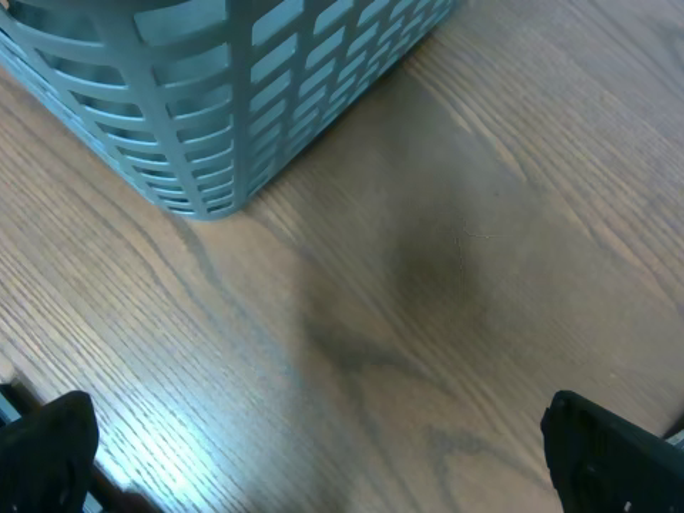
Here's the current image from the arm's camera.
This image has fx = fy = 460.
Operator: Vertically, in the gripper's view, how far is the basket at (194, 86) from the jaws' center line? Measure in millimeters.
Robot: up 55 millimeters
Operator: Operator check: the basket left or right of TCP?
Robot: left
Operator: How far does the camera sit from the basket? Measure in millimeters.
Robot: 157 millimeters
